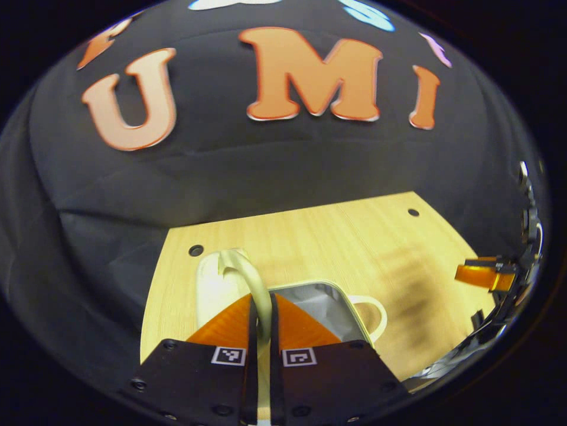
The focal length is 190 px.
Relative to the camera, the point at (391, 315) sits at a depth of 377 millimetres.
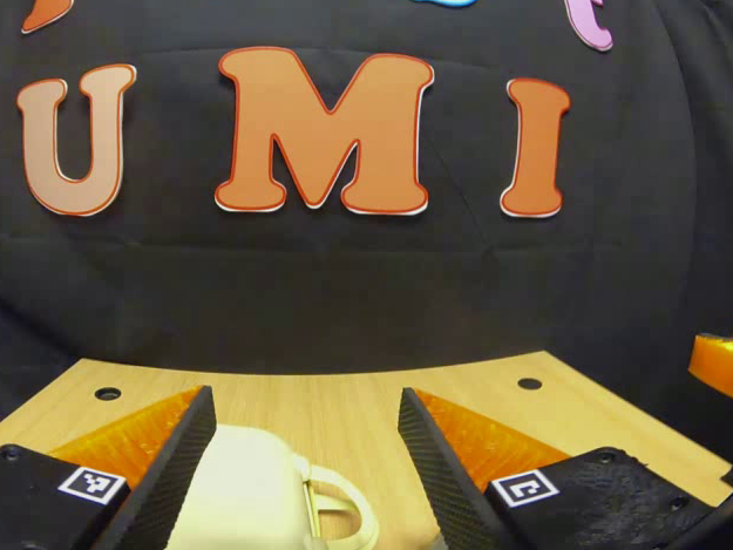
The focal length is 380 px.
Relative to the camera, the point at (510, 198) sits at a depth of 698 millimetres.
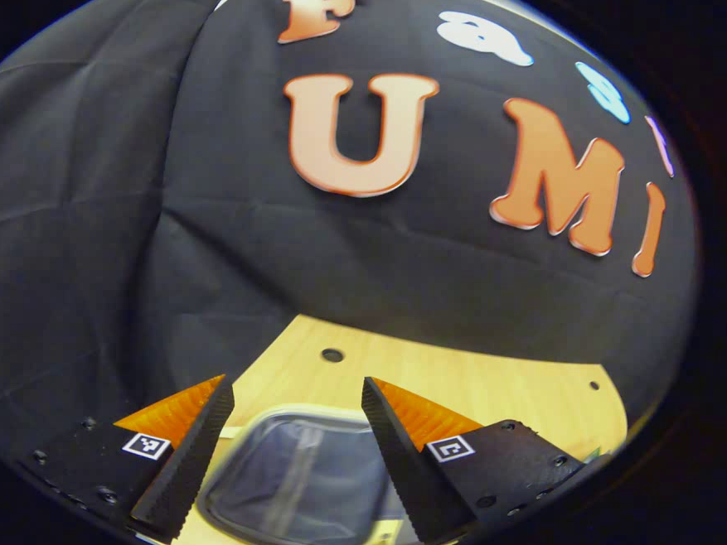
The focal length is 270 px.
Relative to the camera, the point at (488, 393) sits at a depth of 548 millimetres.
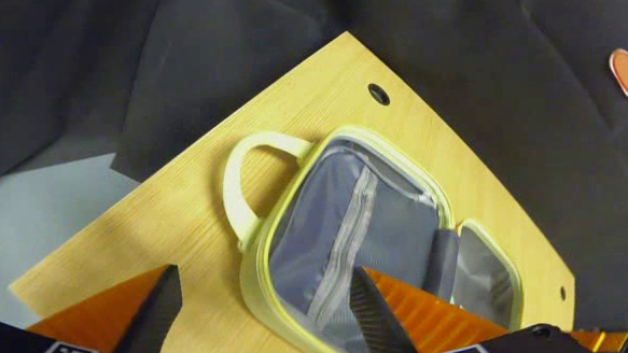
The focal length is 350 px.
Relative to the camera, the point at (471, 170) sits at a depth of 770 millimetres.
